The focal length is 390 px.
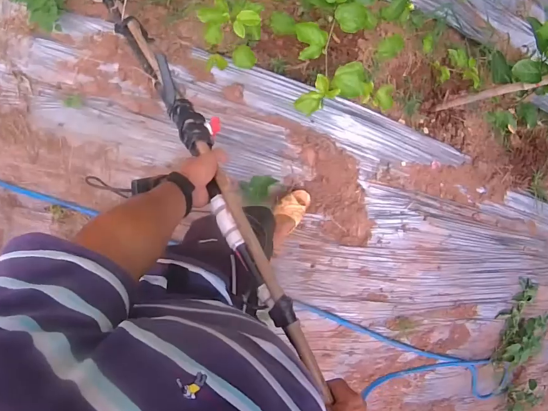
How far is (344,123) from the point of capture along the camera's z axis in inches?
49.00

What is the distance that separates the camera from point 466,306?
141.5cm

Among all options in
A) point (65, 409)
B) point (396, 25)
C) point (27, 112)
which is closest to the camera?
point (65, 409)

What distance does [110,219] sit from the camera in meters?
0.394

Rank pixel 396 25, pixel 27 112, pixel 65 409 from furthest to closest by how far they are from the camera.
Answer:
pixel 396 25, pixel 27 112, pixel 65 409

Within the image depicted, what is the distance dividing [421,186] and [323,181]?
0.398 metres

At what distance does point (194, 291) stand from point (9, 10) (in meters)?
1.287

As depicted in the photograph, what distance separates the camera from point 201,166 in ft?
2.046

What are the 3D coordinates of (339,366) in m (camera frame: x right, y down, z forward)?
(0.283, 0.613, 1.388)

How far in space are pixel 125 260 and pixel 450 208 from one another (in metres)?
1.292

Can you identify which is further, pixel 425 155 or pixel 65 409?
pixel 425 155

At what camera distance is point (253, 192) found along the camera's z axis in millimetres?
1204

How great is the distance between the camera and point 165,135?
123.1 cm

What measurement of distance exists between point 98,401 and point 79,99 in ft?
4.075

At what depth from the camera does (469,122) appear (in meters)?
1.355

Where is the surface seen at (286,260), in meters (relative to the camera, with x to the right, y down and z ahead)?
(0.048, 0.191, 1.342)

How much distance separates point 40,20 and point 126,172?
605 millimetres

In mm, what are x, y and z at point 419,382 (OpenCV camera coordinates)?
(661, 745, 1442)

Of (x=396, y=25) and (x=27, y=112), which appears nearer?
(x=27, y=112)

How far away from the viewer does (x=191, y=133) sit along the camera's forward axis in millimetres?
698

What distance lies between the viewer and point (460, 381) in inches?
59.57

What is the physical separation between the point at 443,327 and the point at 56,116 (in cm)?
167.6
